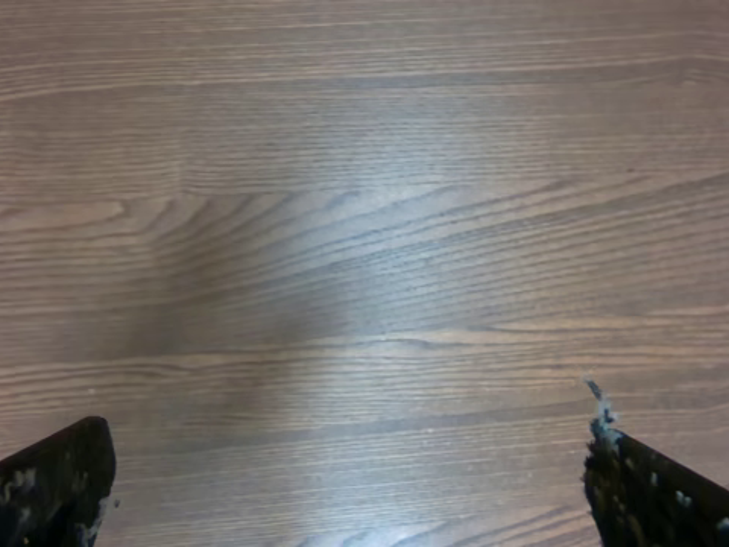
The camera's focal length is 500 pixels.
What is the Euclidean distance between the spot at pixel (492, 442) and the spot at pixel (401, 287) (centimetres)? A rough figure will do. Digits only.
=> 16
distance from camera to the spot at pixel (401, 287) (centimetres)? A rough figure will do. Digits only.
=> 41
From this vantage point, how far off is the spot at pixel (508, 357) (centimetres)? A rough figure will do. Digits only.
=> 42
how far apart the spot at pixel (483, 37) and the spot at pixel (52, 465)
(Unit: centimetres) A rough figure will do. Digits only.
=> 44
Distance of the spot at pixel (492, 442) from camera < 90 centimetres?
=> Yes
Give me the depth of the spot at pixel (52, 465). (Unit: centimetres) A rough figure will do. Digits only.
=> 8
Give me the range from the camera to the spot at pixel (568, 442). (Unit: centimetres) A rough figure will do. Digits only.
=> 43
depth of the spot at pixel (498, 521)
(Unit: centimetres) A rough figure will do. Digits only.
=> 43
